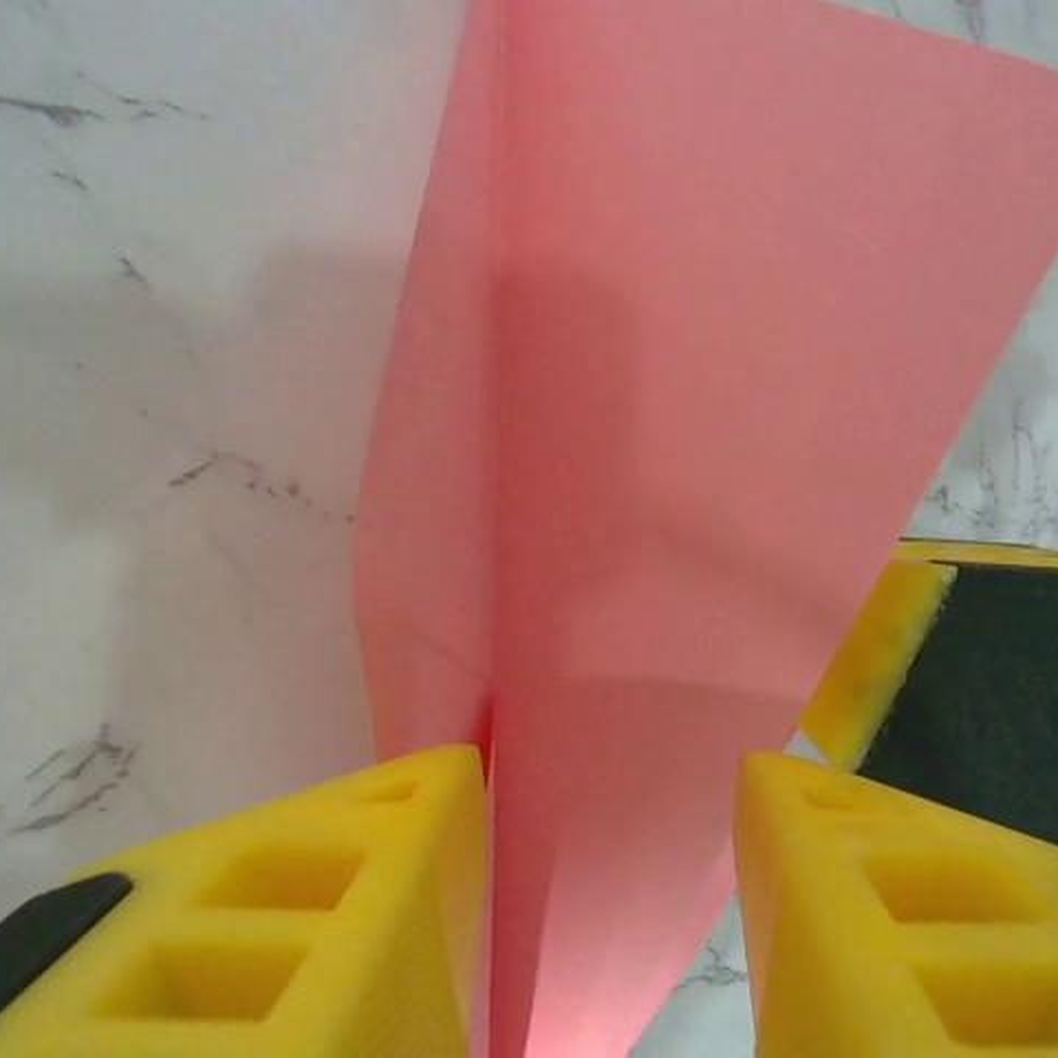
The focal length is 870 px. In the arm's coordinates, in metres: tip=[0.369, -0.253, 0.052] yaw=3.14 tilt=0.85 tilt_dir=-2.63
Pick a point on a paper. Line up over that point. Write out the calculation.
Paper: at (735, 243)
Going straight down, the gripper lands at: (426, 708)
Gap right in the image ≈ 0.036 m
Gap up in the image ≈ 0.065 m
Image right, in the arm's axes = (cos(yaw), sin(yaw)) = (cos(3.14), sin(3.14)) = (-1.000, 0.002)
Image up, in the arm's axes = (-sin(yaw), cos(yaw)) = (-0.002, -1.000)
Move = gap right × image right + gap up × image up = 0.036 × (-1.000, 0.002) + 0.065 × (-0.002, -1.000) = (-0.036, -0.065) m
Target = tip + move = (0.369, -0.253) + (-0.036, -0.065) = (0.333, -0.318) m
Length of the move = √((-0.036)² + (-0.065)²) = 0.074 m
Lined up to begin with (within 0.02 m)? 0.074 ≥ 0.02, so no
